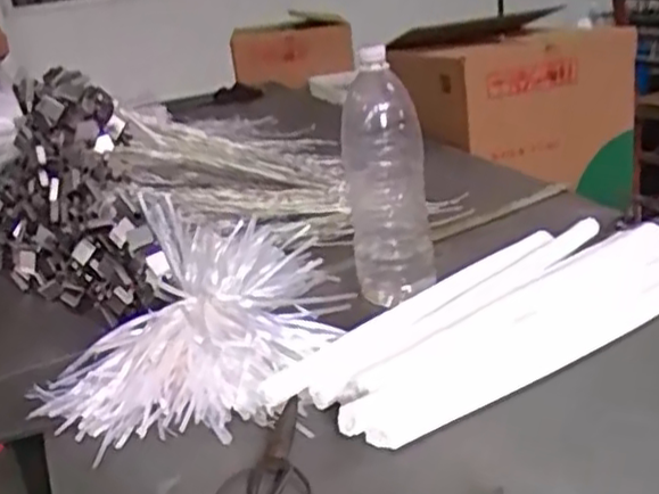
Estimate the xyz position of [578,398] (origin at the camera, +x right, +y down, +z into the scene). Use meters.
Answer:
(0.249, 0.152, 0.777)

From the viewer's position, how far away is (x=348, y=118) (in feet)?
3.433

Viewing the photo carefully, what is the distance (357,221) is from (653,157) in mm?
1617

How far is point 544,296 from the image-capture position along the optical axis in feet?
2.959

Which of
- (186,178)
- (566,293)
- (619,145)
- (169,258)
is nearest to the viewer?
(566,293)

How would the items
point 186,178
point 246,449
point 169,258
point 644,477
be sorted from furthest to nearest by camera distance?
point 186,178 → point 169,258 → point 246,449 → point 644,477

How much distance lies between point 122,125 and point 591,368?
33.93 inches

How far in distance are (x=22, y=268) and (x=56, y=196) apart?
0.447ft

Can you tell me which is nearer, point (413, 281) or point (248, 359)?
point (248, 359)

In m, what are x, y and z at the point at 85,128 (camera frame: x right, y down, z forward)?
(-0.393, -0.192, 1.239)

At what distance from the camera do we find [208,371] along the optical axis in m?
0.812

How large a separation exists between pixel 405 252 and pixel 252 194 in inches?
16.13

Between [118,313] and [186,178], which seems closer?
[118,313]

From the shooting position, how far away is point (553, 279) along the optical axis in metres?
0.925

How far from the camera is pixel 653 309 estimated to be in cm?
91.8

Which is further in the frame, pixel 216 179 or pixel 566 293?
pixel 216 179

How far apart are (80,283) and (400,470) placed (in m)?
0.626

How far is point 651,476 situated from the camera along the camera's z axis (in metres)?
0.708

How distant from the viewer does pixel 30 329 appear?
1307 millimetres

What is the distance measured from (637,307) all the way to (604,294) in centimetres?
4.0

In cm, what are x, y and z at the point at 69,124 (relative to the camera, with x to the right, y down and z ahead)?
(-41.5, -19.6, 122.8)

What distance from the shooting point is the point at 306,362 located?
85.8cm

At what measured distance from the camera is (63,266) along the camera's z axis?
1.190 metres
